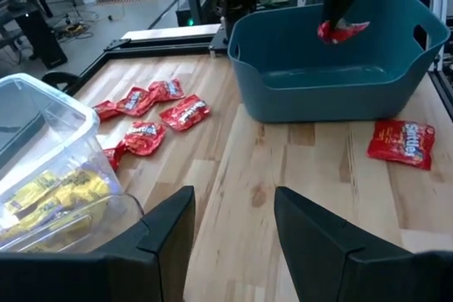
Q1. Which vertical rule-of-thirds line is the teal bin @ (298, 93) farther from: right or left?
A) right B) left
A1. B)

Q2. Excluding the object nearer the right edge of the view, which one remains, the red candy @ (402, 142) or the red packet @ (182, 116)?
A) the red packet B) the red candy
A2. A)

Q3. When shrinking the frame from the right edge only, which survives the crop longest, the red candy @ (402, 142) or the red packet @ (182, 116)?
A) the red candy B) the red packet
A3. B)

